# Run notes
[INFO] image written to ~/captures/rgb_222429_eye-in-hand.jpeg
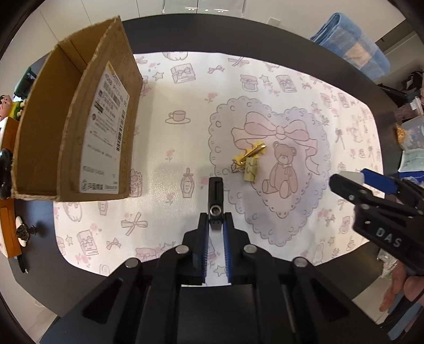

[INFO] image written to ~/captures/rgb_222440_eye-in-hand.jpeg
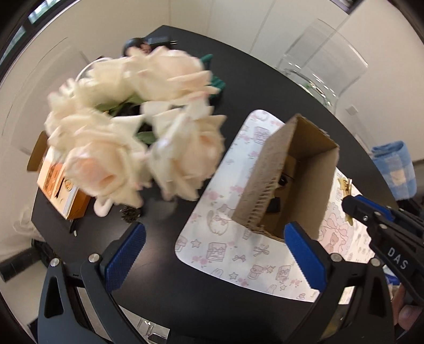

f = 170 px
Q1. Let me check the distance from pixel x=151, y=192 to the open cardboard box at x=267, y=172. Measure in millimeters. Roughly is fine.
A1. 215 millimetres

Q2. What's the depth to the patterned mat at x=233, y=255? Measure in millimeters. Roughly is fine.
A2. 304 millimetres

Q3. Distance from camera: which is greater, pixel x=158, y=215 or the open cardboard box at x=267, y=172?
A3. pixel x=158, y=215

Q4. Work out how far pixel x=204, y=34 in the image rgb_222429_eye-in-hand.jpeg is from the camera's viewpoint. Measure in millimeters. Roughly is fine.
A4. 245 millimetres

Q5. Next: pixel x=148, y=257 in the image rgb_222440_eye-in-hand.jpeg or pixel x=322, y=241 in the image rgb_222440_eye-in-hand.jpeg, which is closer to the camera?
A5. pixel x=148, y=257 in the image rgb_222440_eye-in-hand.jpeg

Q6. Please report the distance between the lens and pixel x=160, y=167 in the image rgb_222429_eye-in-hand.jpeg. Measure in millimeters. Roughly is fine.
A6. 210 millimetres

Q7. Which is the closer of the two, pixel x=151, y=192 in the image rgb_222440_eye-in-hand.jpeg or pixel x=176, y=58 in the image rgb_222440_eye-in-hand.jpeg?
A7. pixel x=176, y=58 in the image rgb_222440_eye-in-hand.jpeg

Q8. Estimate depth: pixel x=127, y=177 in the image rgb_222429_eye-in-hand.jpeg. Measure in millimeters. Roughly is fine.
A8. 189 millimetres

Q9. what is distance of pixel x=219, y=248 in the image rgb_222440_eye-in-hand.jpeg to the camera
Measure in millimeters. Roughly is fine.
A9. 303 millimetres

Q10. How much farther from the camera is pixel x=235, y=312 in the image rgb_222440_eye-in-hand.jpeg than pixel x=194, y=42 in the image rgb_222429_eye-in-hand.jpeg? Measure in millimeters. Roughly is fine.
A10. 43 millimetres

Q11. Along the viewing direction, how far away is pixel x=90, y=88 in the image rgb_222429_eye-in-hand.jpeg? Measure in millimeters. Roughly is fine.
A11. 92 millimetres

